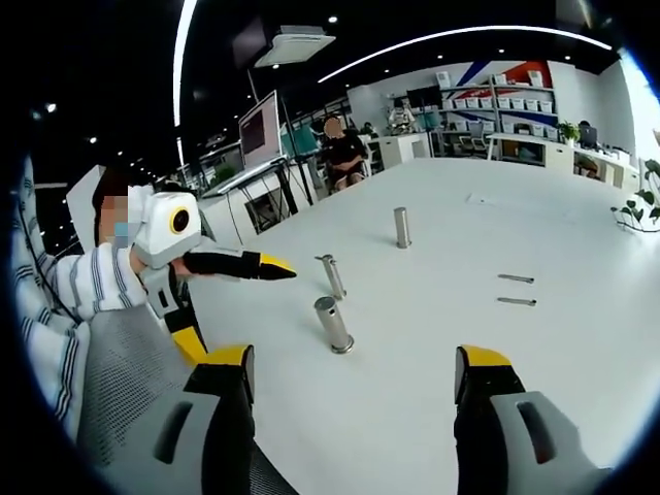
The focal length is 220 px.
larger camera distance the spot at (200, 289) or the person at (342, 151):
the person at (342, 151)
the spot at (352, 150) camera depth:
221.6 cm
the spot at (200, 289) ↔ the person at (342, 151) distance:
216.3 cm
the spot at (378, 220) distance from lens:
46.7 cm
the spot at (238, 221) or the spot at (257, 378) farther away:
the spot at (238, 221)
